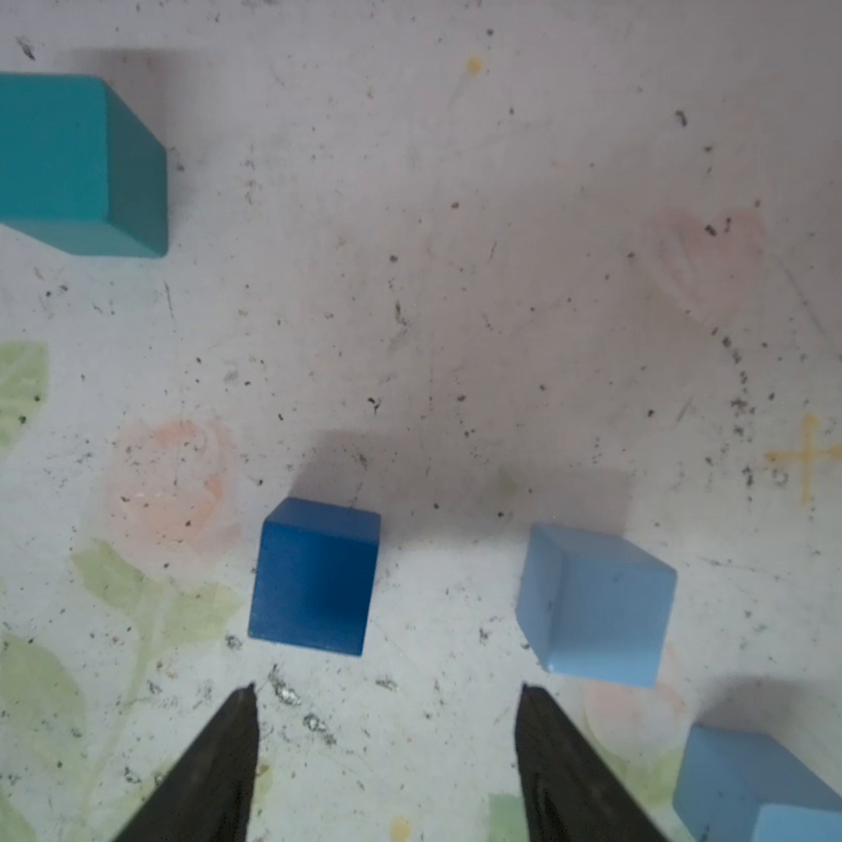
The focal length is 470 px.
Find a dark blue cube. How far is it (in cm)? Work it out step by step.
Position in the image: (318, 539)
Edge pixels: (257, 565), (371, 584)
Apparent span = √((371 − 257)² + (584 − 565)²) = 116 px
Real span ≈ 2.9 cm
Distance = focal length × real span / apparent span = 470 × 2.9 / 116 = 11.8 cm
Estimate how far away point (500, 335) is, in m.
0.143
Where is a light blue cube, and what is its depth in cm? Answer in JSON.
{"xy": [594, 600], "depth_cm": 12.2}
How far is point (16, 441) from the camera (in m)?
0.144
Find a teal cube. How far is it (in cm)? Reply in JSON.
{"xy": [70, 156], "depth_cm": 10.7}
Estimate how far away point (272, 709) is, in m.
0.154
